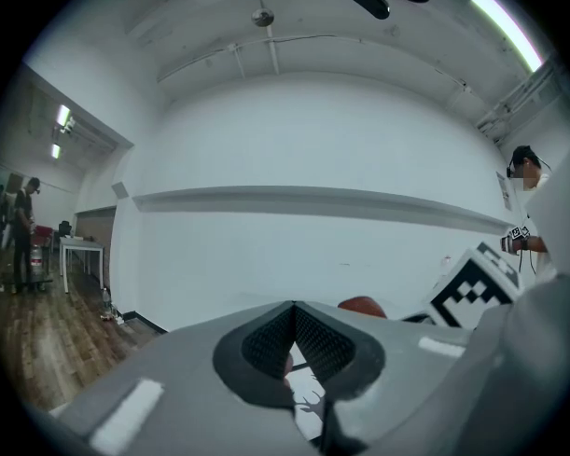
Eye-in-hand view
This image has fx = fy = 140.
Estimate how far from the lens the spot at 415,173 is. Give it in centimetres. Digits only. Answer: 75.6
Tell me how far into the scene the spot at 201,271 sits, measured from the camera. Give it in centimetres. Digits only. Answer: 100.0
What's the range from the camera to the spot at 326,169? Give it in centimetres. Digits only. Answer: 83.8
